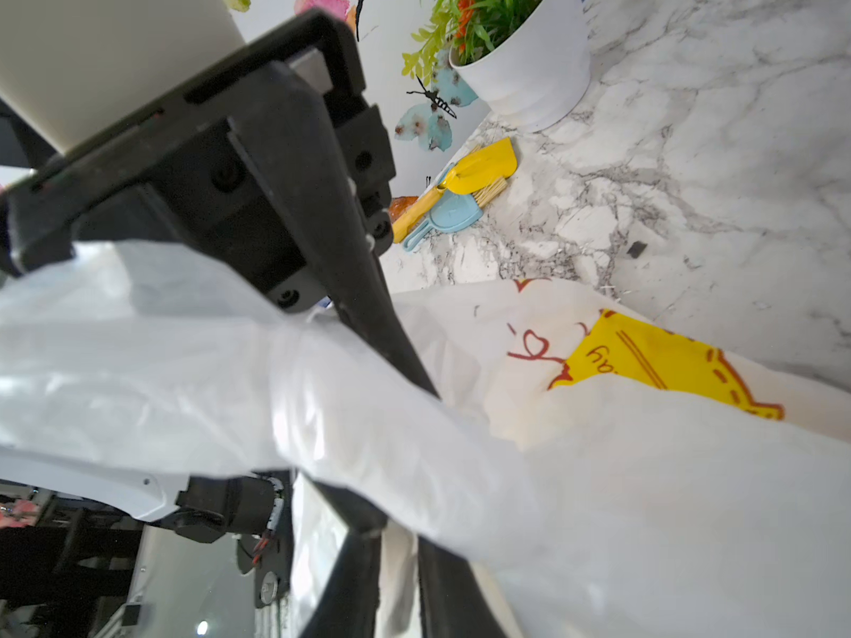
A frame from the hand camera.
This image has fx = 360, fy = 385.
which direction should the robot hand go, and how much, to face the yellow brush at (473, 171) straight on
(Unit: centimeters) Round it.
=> 10 cm right, 4 cm up
